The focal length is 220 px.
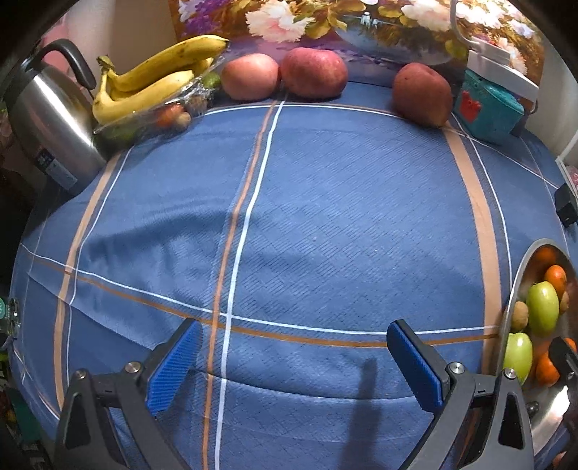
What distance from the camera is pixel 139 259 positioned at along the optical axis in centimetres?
15.9

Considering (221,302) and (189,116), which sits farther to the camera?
(189,116)

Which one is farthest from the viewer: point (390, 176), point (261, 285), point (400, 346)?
point (390, 176)

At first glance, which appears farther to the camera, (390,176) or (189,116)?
(189,116)

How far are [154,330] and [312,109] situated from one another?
0.259 metres

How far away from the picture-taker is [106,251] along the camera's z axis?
6.46 inches

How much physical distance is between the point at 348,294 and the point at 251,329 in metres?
0.066

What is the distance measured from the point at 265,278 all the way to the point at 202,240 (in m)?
0.060

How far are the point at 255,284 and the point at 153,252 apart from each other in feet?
0.312

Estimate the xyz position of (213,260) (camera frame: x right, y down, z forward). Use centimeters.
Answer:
(-5.7, 0.4, 15.4)

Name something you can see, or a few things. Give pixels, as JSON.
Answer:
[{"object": "metal bowl", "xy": [547, 406]}]

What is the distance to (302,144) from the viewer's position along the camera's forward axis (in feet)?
0.608

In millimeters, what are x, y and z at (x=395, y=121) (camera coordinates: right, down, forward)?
(113, -146, 192)

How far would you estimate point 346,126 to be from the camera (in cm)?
19.1

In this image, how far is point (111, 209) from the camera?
185mm

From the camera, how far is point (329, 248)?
0.150 metres

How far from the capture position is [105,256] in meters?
0.163

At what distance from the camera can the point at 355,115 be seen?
0.198 meters
